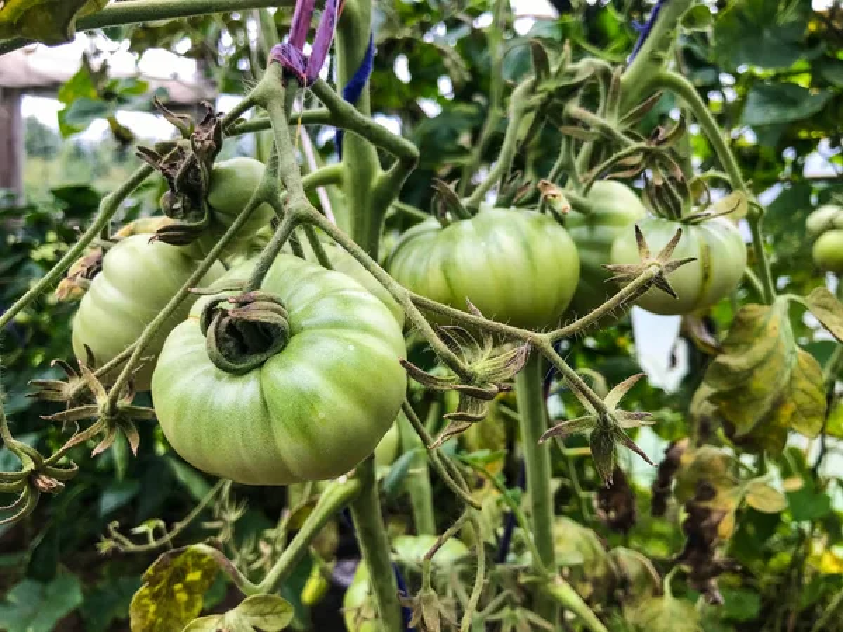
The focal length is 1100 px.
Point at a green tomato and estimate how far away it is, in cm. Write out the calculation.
Location: (290, 386)
Edge pixels: (169, 440), (399, 330)
Span in the image = √((399 - 169)² + (440 - 330)²) = 255 px
Physical span ≈ 9.2 cm
Depth = focal length × physical span / span in the image = 1100 × 9.2 / 255 = 39.7 cm
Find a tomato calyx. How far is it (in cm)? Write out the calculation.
Location: (186, 174)
Edge pixels: (179, 245), (190, 117)
Span in the image = √((190 - 179)² + (245 - 117)²) = 128 px
Physical span ≈ 5.1 cm
Depth = focal length × physical span / span in the image = 1100 × 5.1 / 128 = 43.8 cm
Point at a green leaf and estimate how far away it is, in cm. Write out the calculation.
Location: (763, 381)
Edge pixels: (755, 305), (772, 451)
Span in the image = √((772 - 755)² + (451 - 305)²) = 147 px
Physical span ≈ 8.3 cm
Depth = focal length × physical span / span in the image = 1100 × 8.3 / 147 = 62.1 cm
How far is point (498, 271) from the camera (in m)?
0.493
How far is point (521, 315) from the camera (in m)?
0.499
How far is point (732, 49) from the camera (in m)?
0.803
